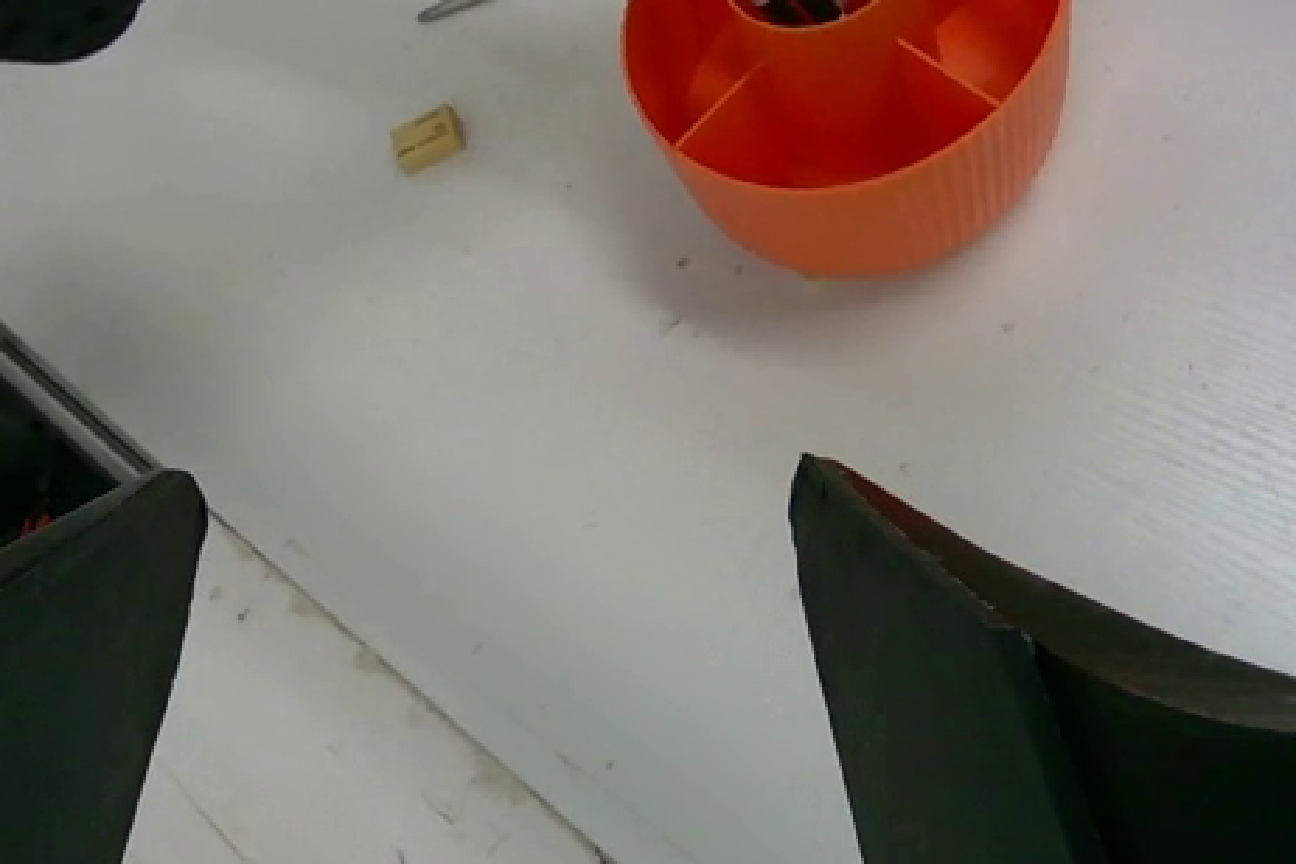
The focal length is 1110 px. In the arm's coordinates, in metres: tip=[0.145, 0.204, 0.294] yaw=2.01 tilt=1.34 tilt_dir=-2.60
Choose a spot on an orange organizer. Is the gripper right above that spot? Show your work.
Orange organizer: at (859, 141)
Spot straight below the gripper: (848, 712)
Error right in the picture ~ 0.038 m
Error up in the picture ~ 0.183 m
Picture right, in the arm's axes = (cos(yaw), sin(yaw)) = (cos(2.01), sin(2.01)) = (-0.425, 0.905)
Picture up, in the arm's axes = (-sin(yaw), cos(yaw)) = (-0.905, -0.425)
Move = error right * picture right + error up * picture up = 0.038 * (-0.425, 0.905) + 0.183 * (-0.905, -0.425) = (-0.182, -0.043) m
Target = tip + move = (0.145, 0.204) + (-0.182, -0.043) = (-0.037, 0.161) m
Length of the move = sqrt((-0.182)**2 + (-0.043)**2) = 0.187 m
Lined up (within 0.02 m)? 0.187 >= 0.02, so no
